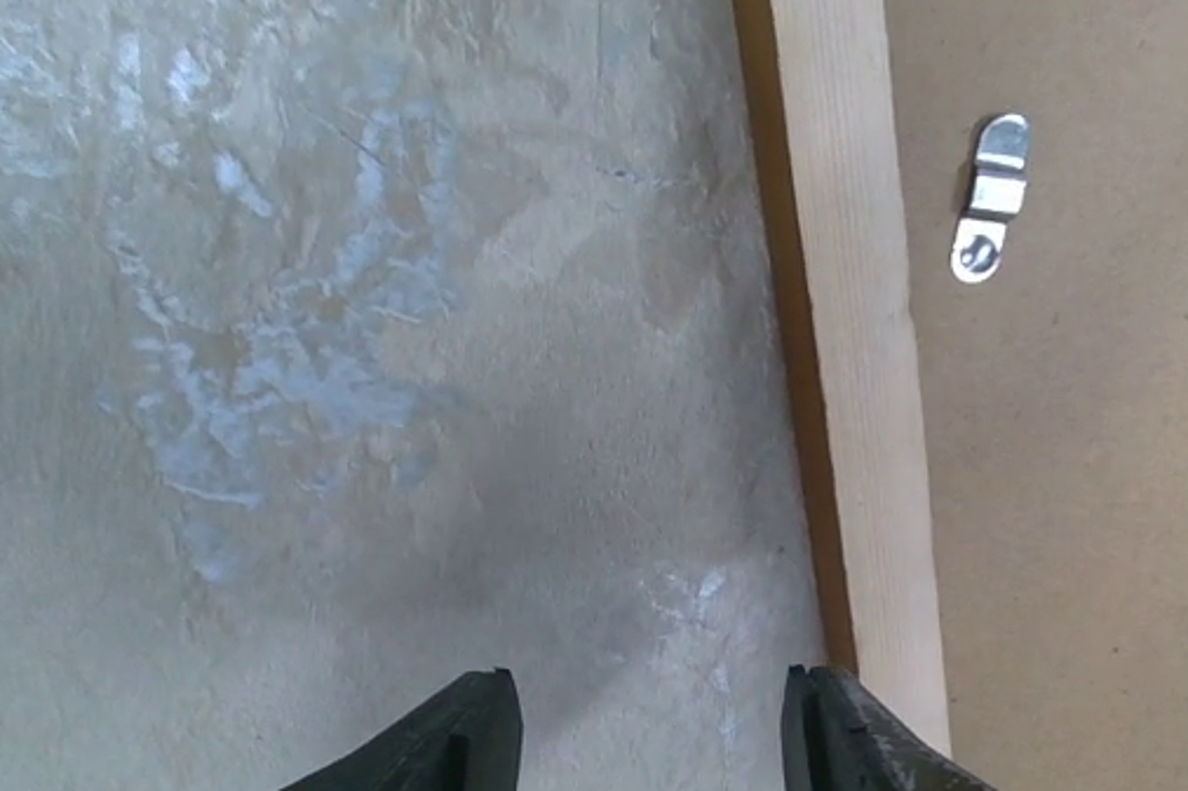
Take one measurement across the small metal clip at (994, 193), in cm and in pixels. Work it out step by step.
Physical size ≈ 2.6 cm
Edges: (973, 282), (1014, 113)
Apparent size = sqrt((1014 - 973)^2 + (282 - 113)^2) = 174 px
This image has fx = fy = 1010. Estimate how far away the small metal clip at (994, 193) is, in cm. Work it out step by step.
Distance = focal length * physical size / apparent size = 1010 * 2.6 / 174 = 15.1 cm
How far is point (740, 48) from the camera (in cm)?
14.1
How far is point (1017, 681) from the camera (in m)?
0.19
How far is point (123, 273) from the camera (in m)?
0.14
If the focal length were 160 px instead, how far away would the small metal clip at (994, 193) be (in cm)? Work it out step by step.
Distance = focal length * physical size / apparent size = 160 * 2.6 / 174 = 2.4 cm
